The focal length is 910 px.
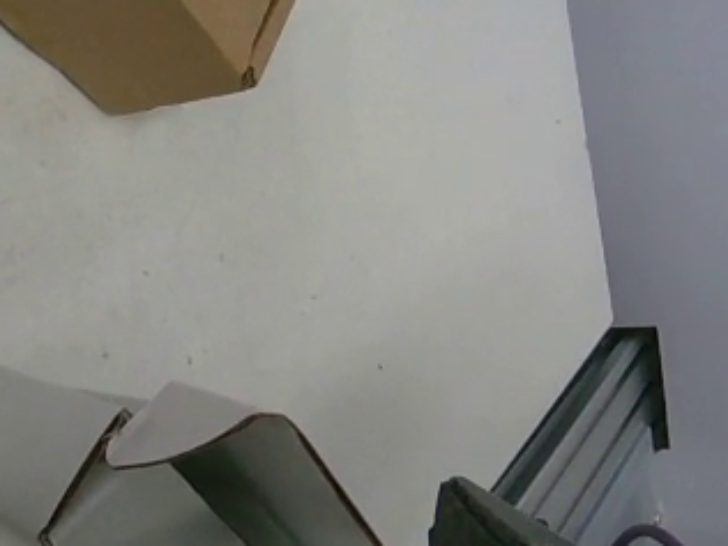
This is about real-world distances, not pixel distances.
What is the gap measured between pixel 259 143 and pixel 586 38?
0.355 meters

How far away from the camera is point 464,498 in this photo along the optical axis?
0.429ft

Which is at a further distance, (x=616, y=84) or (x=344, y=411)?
(x=616, y=84)

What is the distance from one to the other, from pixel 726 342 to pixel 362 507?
0.369 meters

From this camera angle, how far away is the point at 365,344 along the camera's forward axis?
1.159 feet

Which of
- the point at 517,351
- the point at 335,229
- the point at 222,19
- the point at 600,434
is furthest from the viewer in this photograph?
the point at 600,434

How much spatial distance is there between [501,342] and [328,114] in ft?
0.554

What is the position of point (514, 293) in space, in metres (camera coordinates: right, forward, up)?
(0.074, 0.473, -0.012)

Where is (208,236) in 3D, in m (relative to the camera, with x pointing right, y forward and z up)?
(-0.048, 0.281, 0.011)

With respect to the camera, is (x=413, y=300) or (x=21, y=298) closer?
(x=21, y=298)

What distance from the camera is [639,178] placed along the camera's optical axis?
2.032 ft

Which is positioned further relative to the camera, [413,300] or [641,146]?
[641,146]

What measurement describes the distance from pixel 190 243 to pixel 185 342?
0.098 feet

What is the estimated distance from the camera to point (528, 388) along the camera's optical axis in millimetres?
487

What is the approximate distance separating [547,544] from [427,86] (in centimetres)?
31.0

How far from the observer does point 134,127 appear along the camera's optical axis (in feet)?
0.843

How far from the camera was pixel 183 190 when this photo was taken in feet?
0.894

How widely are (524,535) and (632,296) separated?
1.837 ft

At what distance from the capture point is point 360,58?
0.358m

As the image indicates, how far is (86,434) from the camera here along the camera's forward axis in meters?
0.143

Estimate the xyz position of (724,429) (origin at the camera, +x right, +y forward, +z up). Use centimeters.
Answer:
(24.3, 65.5, -10.9)

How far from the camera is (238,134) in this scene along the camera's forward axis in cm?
29.5

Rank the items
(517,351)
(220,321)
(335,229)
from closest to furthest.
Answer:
1. (220,321)
2. (335,229)
3. (517,351)
